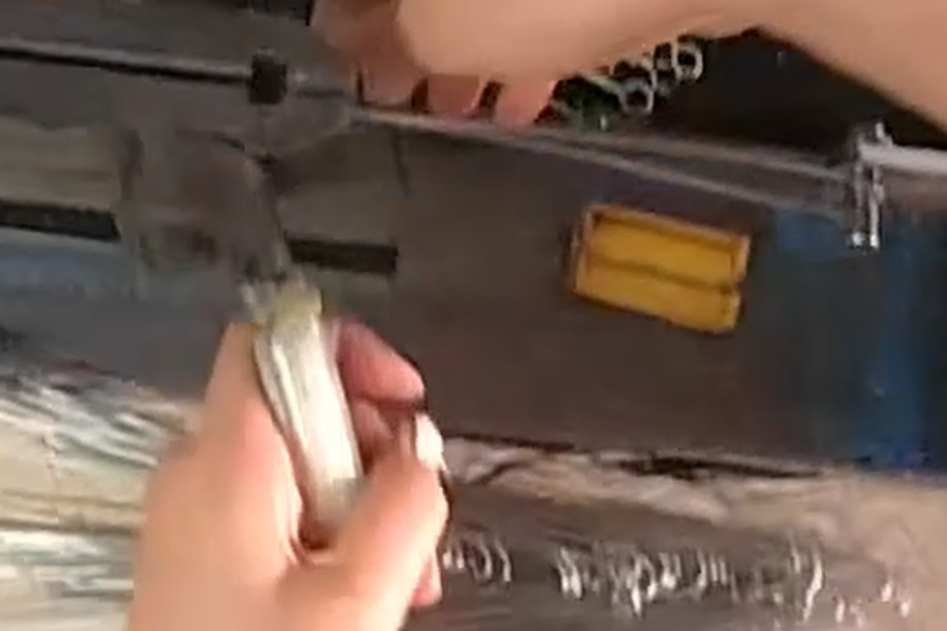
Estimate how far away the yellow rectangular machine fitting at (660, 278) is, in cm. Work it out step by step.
Endpoints: (570, 252), (745, 288)
Actual size ≈ 5.4 cm
Apparent size = √((745 − 570)² + (288 − 252)²) = 179 px
Focal length ≈ 1290 px
Distance = focal length × actual size / apparent size = 1290 × 5.4 / 179 = 38.9 cm
